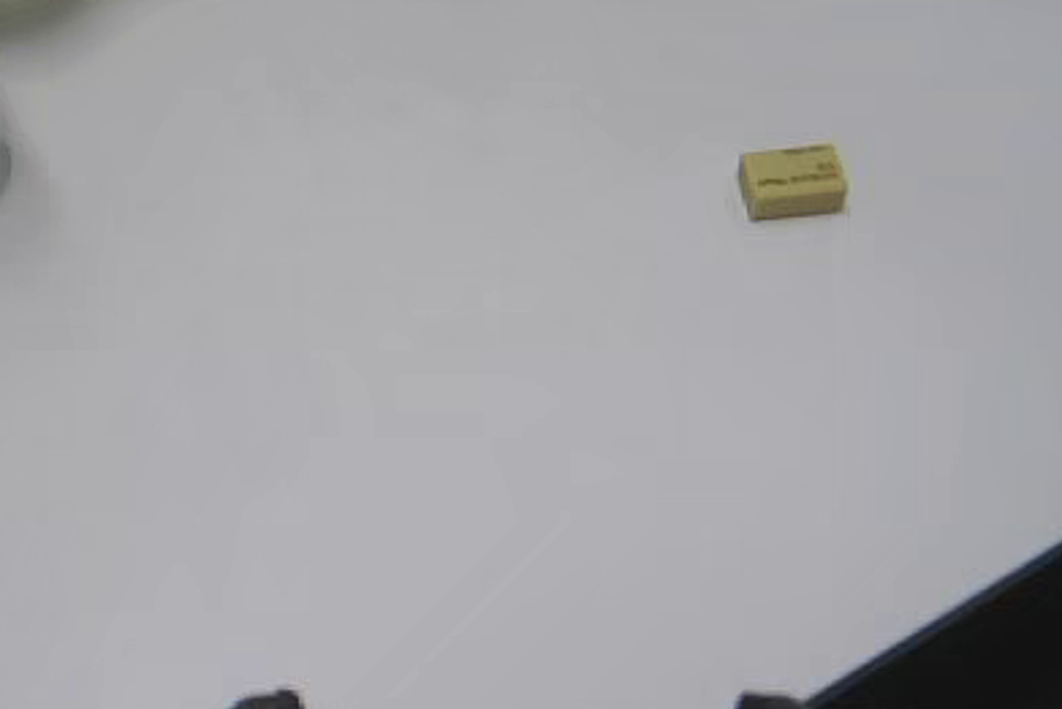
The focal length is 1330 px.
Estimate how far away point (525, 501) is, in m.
0.387
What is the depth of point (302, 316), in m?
0.423
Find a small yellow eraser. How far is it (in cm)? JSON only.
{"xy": [789, 183], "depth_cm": 44.0}
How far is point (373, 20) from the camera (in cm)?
49.9
